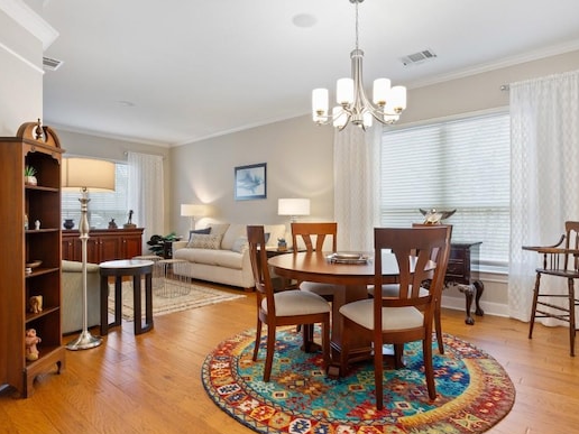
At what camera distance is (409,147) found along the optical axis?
14.2 feet

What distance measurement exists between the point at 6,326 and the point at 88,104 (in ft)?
12.9

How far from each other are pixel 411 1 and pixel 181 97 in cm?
320

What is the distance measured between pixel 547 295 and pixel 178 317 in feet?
11.3

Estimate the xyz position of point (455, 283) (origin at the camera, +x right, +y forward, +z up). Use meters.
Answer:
(1.66, 3.51, -0.66)

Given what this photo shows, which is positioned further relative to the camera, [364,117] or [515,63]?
[515,63]

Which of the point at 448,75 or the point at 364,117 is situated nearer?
the point at 364,117

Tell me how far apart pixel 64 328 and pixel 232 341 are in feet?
4.73

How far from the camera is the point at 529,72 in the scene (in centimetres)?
348

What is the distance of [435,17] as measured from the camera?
2837mm

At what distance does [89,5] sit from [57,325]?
2.35 meters

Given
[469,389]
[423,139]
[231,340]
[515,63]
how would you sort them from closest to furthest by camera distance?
[469,389]
[231,340]
[515,63]
[423,139]

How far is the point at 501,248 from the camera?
12.2 feet

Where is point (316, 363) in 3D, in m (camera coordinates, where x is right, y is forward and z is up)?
(0.19, 2.47, -1.02)

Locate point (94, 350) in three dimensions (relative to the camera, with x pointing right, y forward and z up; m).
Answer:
(-1.49, 2.80, -1.03)

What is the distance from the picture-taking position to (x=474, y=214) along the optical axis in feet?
12.8

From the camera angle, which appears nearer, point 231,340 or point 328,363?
point 328,363

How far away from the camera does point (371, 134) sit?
4484 millimetres

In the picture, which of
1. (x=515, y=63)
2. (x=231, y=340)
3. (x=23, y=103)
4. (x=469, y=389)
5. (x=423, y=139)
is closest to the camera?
(x=469, y=389)

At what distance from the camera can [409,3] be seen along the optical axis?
8.73 feet

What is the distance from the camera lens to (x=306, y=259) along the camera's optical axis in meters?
2.63

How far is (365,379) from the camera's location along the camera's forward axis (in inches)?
87.3

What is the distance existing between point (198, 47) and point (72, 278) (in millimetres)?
2349
